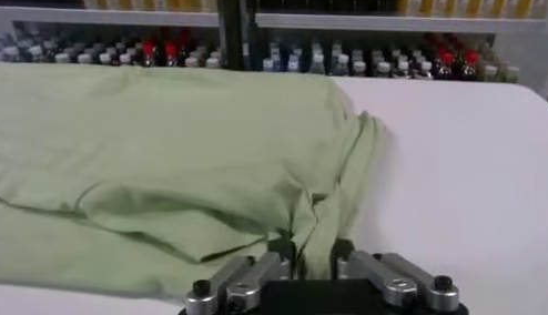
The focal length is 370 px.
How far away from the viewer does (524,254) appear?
209 mm

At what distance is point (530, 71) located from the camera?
1.171 metres

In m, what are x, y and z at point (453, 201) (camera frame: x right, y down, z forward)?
(0.126, 0.031, 0.249)

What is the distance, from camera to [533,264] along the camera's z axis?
0.204m

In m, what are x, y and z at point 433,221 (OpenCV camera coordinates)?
(0.105, 0.042, 0.234)

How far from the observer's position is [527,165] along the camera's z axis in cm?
28.1

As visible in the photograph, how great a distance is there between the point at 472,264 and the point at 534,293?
34mm

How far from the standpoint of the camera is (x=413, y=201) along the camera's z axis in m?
0.251

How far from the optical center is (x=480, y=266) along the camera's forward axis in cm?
20.3

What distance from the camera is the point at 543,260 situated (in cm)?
20.6

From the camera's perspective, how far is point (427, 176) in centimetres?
27.4
